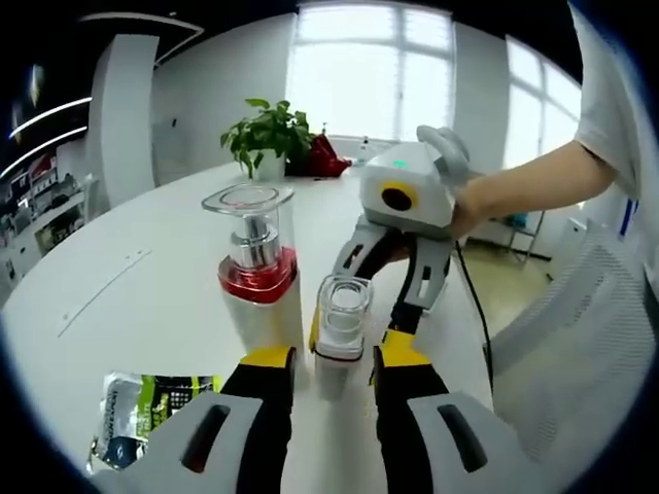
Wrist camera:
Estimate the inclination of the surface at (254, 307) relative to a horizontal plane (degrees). 88
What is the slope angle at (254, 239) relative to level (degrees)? 84
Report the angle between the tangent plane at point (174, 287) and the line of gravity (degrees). 90
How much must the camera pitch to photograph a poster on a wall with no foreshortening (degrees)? 30
